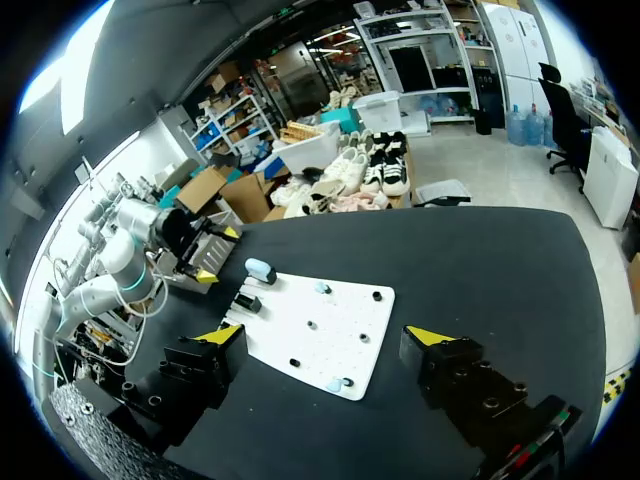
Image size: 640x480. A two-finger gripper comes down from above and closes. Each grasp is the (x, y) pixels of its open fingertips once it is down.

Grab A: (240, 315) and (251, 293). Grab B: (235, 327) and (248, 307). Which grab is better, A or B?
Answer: A

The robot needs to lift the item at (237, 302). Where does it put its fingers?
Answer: [[240, 314], [252, 294]]

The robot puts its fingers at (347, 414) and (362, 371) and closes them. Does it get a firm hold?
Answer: No

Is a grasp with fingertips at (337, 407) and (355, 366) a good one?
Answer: Yes

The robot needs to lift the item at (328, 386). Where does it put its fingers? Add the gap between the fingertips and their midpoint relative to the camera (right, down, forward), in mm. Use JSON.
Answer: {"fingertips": [[332, 376], [354, 395]], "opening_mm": 38, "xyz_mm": [22, 157, 209]}

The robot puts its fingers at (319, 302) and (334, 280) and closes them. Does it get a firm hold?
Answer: Yes

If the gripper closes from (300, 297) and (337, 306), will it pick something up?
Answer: No

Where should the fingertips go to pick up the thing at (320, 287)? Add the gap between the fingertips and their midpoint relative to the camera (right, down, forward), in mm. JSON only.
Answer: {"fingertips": [[318, 299], [330, 281]], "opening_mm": 34, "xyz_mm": [0, 60, 320]}

